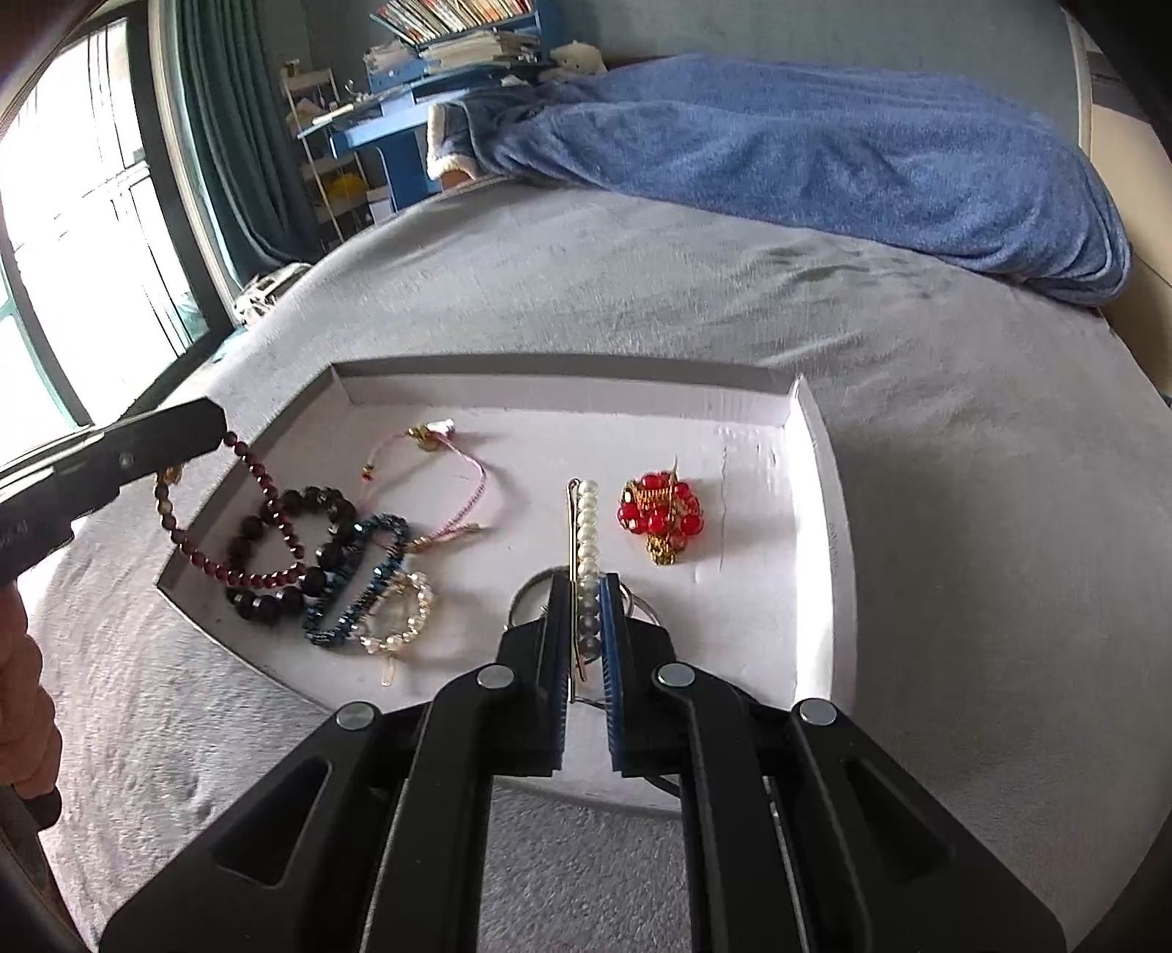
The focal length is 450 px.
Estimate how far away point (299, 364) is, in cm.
34.7
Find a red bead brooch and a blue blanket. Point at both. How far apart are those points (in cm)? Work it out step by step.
Red bead brooch: pixel (661, 507), depth ≈ 17.8 cm
Blue blanket: pixel (791, 120), depth ≈ 50.8 cm
Gap across the image ≈ 68.9 cm
Depth gap = 50.8 − 17.8 = 33.0 cm
Distance = √(gap across the image² + depth gap²) = √(68.9² + 33.0²) = 76.4 cm
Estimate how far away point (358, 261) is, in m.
0.489
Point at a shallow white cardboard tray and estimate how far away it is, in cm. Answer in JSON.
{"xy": [759, 600], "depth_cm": 15.8}
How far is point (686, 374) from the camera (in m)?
0.214
